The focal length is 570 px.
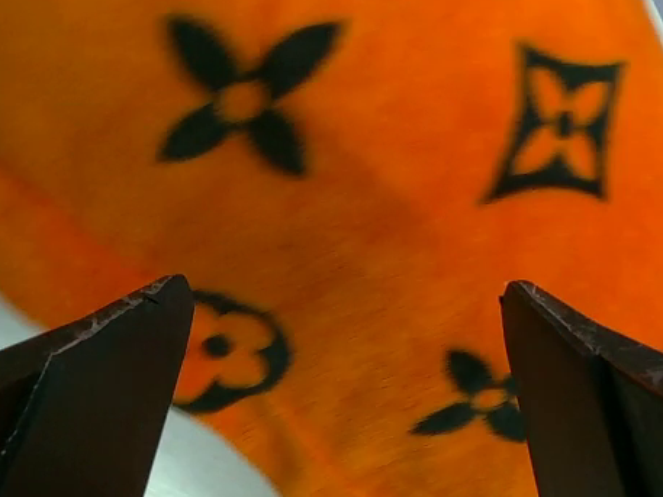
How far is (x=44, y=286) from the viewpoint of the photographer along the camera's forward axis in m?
0.205

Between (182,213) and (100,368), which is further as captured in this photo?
(182,213)

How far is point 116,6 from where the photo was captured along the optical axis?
0.570 feet

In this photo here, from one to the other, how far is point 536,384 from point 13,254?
176 millimetres

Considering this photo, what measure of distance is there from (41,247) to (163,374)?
0.308 feet

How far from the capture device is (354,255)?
207mm

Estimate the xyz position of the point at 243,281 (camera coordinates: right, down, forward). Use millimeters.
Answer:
(-31, 11, 209)

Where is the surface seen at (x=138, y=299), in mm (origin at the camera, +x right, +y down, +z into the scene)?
(-42, 11, 128)

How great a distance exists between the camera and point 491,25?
206 millimetres

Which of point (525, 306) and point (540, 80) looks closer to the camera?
point (525, 306)

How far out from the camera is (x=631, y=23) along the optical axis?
24.2 centimetres

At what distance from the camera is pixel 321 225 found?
0.202 metres

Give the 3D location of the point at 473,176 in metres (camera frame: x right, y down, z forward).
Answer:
(0.054, -0.028, 0.210)

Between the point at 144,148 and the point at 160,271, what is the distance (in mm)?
45

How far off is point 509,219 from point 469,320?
4.3 centimetres

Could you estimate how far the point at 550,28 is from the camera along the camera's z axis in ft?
0.710

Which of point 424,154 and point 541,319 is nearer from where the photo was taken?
point 541,319

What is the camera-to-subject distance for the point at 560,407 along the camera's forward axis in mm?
105

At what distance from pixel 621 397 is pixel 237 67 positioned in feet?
0.485

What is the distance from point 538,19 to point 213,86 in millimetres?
128

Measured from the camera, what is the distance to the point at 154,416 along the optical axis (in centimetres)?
13.2
